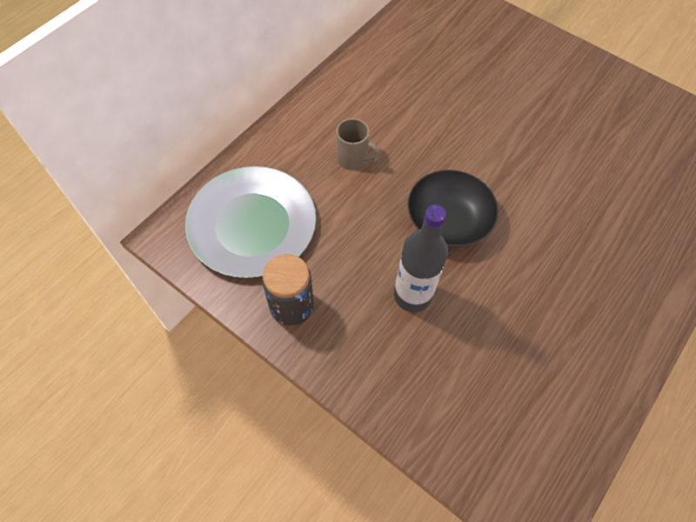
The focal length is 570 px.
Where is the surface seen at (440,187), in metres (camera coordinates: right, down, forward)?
(0.199, -0.158, 1.228)

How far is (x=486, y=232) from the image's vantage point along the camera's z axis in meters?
1.154

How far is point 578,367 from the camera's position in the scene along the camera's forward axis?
1.068 m

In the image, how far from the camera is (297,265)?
3.279 feet

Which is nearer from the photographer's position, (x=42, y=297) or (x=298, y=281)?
(x=298, y=281)

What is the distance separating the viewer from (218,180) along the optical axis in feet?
4.018

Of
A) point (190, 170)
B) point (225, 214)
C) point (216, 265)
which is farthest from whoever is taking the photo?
point (190, 170)

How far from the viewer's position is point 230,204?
1.218 metres

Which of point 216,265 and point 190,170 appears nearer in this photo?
point 216,265

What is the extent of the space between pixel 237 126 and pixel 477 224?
65.8 centimetres

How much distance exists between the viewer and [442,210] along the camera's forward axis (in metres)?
0.867

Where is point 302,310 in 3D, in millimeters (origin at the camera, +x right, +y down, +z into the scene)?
(-83, 90, 1045)

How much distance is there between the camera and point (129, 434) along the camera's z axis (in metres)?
1.636

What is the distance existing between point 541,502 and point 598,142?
80.6cm

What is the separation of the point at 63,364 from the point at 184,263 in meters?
0.837

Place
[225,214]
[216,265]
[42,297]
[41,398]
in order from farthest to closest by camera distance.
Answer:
[42,297] > [41,398] > [225,214] > [216,265]

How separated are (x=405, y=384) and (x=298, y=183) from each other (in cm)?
47.8

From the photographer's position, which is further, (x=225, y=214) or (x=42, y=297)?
(x=42, y=297)

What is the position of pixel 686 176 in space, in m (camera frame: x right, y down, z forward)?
(0.755, -0.189, 1.275)

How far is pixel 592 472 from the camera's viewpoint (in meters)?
0.982

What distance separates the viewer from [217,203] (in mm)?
1214

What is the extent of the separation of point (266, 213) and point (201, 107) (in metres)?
0.302

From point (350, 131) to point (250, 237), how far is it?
12.62 inches
